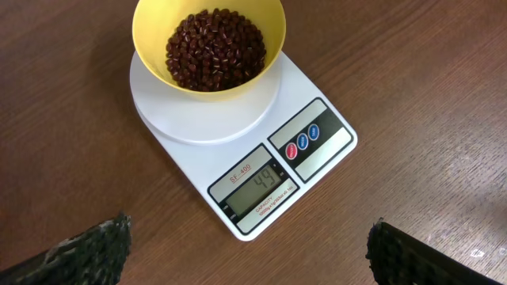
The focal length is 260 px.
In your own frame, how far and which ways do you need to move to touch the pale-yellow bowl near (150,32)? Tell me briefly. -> 86 mm left, 62 mm up and 163 mm forward, gripper frame.
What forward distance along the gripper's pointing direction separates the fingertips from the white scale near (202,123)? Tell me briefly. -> 146 mm.
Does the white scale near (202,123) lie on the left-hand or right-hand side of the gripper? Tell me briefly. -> Confirmed: left.
